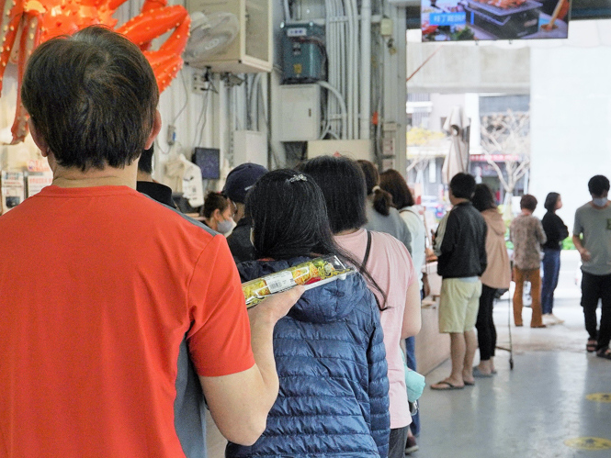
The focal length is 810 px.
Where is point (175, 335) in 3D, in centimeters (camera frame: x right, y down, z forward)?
(-19, 16, 118)

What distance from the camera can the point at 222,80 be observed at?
7.66 m

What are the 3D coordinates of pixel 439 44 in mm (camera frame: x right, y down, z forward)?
(3283, -4524, 19841)

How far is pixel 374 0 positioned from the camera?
8.56 m

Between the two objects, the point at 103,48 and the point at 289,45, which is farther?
the point at 289,45

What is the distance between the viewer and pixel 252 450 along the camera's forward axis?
67.8 inches

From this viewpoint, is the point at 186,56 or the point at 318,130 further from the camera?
the point at 318,130

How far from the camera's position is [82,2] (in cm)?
454

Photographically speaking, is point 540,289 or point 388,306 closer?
point 388,306

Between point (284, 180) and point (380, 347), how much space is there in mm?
458

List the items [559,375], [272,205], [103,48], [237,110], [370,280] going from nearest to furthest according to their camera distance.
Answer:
[103,48] → [272,205] → [370,280] → [559,375] → [237,110]

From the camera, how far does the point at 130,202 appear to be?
1198 mm

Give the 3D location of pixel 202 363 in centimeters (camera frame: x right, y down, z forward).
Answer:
(-16, 20, 123)

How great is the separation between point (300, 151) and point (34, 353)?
7.76 metres

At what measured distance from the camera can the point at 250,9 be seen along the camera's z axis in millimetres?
7199

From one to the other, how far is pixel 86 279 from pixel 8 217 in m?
0.19

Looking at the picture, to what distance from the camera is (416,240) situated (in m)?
4.88

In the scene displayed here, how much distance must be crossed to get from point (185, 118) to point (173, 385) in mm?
6095

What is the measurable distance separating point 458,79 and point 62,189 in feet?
69.2

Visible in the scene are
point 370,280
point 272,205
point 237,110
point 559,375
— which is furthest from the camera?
point 237,110

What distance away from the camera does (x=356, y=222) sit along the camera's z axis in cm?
237

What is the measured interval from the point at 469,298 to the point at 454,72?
1652cm

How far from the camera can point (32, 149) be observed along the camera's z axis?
5.13 meters
